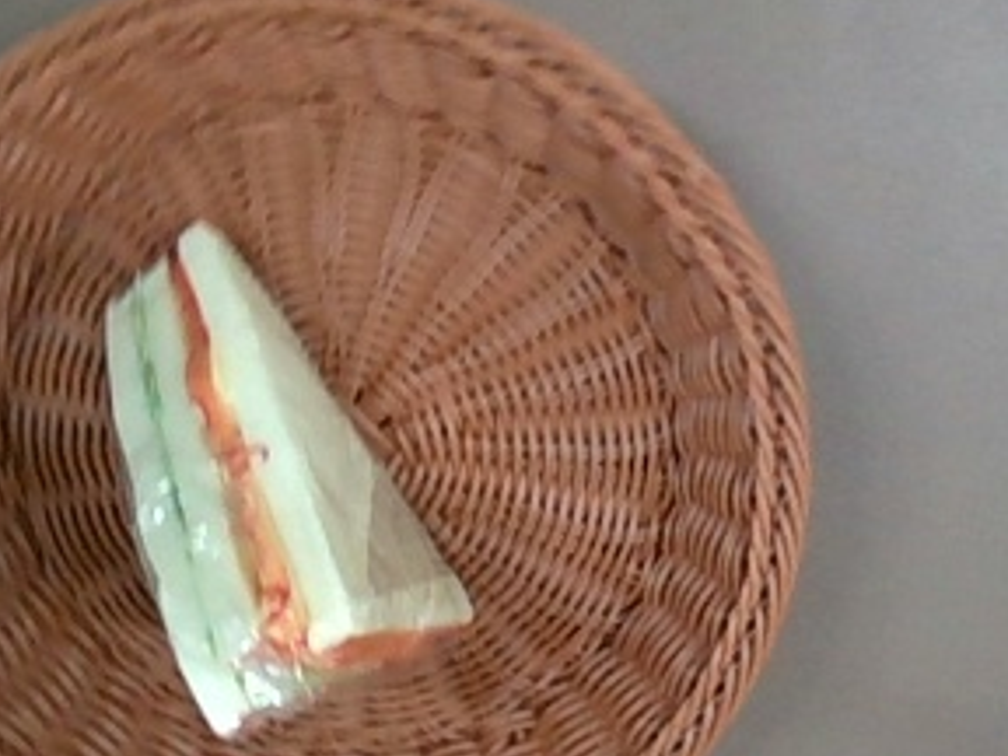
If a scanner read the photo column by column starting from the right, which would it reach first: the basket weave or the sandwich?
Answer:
The basket weave.
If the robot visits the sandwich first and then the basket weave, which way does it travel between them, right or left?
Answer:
Right.
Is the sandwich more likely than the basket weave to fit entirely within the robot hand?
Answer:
Yes.
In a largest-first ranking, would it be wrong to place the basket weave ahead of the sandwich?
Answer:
No.
